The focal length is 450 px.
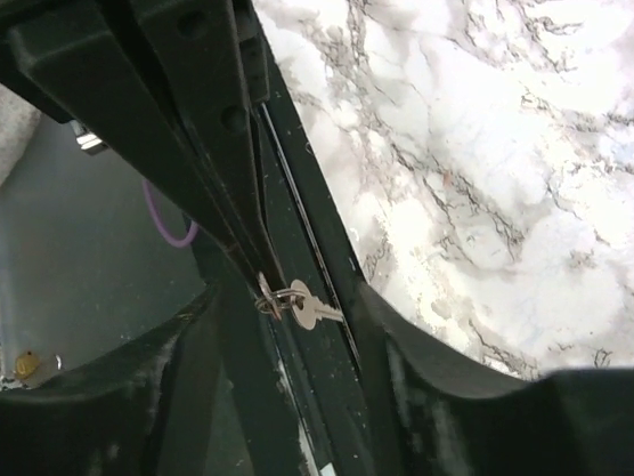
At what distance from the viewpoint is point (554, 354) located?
28.8 cm

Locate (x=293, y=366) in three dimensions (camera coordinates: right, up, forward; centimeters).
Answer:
(-2.0, -11.0, 38.2)

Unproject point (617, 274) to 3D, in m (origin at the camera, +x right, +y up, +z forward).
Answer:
(0.186, -0.023, 0.278)

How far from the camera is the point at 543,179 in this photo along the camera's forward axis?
307 millimetres

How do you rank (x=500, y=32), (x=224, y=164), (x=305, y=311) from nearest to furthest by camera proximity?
(x=224, y=164) < (x=305, y=311) < (x=500, y=32)

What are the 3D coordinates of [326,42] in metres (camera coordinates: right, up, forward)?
(0.009, 0.182, 0.415)

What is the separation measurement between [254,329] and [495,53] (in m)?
0.300

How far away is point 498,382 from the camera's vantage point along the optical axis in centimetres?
7.2

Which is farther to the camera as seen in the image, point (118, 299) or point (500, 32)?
point (118, 299)

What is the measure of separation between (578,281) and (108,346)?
0.467 meters

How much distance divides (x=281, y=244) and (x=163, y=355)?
0.321 m

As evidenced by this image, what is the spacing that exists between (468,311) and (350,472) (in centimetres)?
15.4

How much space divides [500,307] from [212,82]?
0.851ft

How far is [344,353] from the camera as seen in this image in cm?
36.1

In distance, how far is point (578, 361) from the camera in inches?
11.07

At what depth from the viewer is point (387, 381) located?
8.8cm

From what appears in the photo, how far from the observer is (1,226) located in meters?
0.666

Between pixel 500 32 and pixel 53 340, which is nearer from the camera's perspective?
pixel 500 32

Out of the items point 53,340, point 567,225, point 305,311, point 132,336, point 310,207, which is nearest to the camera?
point 305,311

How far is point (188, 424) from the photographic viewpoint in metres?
0.101

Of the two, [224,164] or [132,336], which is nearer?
[224,164]

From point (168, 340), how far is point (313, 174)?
1.046ft

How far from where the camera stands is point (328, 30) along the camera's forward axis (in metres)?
0.415
